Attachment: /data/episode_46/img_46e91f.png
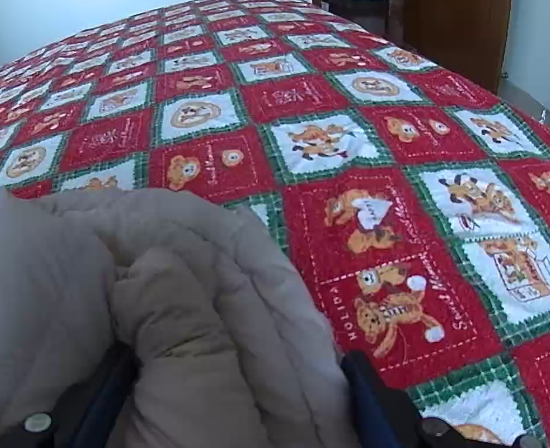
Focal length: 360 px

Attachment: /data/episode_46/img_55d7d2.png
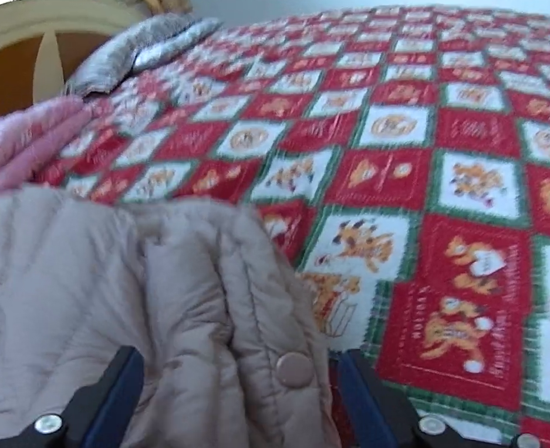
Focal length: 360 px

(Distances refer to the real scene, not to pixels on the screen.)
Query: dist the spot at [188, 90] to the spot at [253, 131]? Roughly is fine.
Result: Just about 32 centimetres.
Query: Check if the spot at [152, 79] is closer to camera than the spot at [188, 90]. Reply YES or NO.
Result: NO.
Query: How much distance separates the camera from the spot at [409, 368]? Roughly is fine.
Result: Around 19 centimetres.
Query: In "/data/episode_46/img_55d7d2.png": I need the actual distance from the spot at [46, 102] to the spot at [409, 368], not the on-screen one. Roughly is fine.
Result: Close to 93 centimetres.
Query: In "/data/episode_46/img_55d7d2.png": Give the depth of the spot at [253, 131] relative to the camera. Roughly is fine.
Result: Its depth is about 48 centimetres.
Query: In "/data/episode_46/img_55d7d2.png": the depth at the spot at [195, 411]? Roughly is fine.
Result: Roughly 10 centimetres from the viewpoint.
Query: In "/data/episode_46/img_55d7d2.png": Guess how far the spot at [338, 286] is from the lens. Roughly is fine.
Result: Looks like 25 centimetres.
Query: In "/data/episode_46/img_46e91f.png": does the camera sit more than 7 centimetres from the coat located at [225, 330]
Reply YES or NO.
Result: YES.
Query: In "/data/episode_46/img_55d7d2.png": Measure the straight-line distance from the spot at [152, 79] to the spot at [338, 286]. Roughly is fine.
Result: Roughly 95 centimetres in a straight line.
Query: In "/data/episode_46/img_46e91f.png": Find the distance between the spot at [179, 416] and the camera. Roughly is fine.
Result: It's roughly 8 centimetres from the lens.
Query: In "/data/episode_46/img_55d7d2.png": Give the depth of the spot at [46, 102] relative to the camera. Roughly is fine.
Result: 73 centimetres.
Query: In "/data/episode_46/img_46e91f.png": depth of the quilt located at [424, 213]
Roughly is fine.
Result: It's about 22 centimetres away.
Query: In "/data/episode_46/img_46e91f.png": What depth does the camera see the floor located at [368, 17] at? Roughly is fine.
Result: 327 centimetres.
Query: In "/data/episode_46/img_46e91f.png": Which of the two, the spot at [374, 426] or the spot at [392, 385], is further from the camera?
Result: I'd go with the spot at [392, 385].
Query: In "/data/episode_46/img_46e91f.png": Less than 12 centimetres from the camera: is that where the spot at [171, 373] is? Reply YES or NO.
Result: YES.
